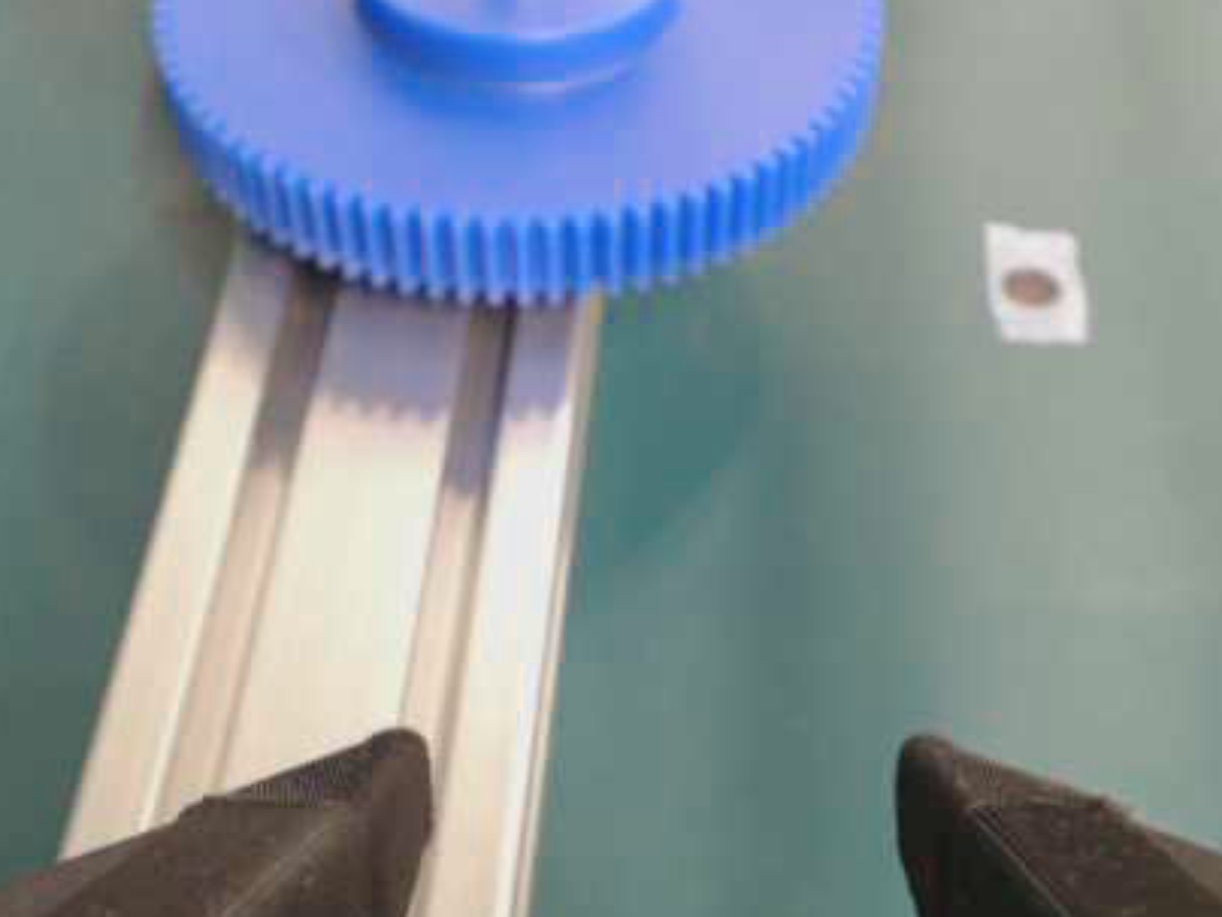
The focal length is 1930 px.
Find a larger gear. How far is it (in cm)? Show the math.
Location: (479, 143)
Edges: (189, 143), (860, 143)
Size in pixels = 860 − 189 = 671 px
Actual size ≈ 11.0 cm
Depth = focal length × actual size / size in pixels = 1930 × 11.0 / 671 = 31.6 cm
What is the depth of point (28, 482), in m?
0.327
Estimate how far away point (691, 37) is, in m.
0.320
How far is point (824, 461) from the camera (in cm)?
33.9
